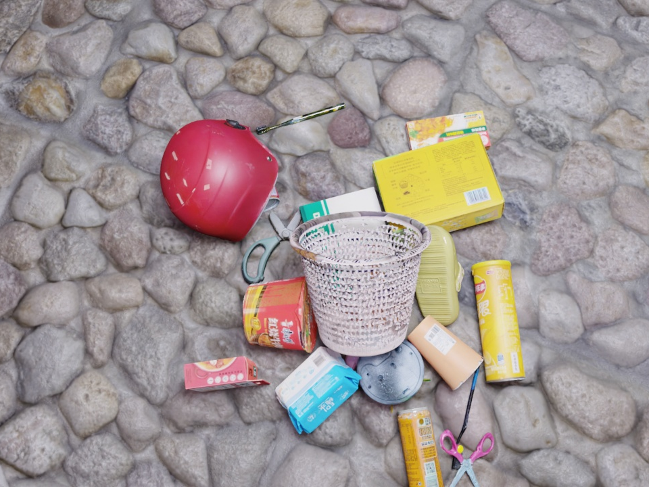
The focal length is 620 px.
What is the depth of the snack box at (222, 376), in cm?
106.5
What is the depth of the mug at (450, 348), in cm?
109.3
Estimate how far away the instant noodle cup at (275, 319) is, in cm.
108.9
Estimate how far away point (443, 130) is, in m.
1.21
